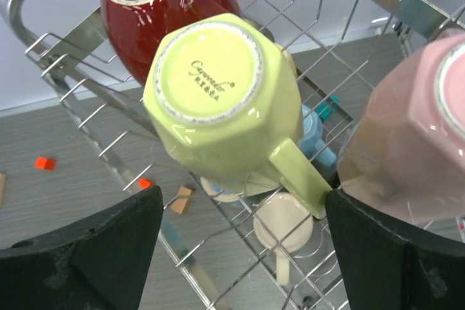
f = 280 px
If the robot collected items in top-down order as shown in the photo, which of the red mug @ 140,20 or the pale yellow cup @ 222,100 would be collected earlier? Return JSON.

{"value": "the red mug"}

If a tool must reach the red mug from the side facing the pink cup @ 431,164, is that left or right, from the camera's view? Return JSON.

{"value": "right"}

Which way, left or right, would the pink cup @ 431,164 travel in the picture if someone kicked it straight away from the red mug? Return JSON.

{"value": "right"}

If the camera's view of one object were obstructed by the other after lining them up, which would be doing the obstructing, the red mug or the pale yellow cup @ 222,100? Return JSON.

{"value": "the pale yellow cup"}

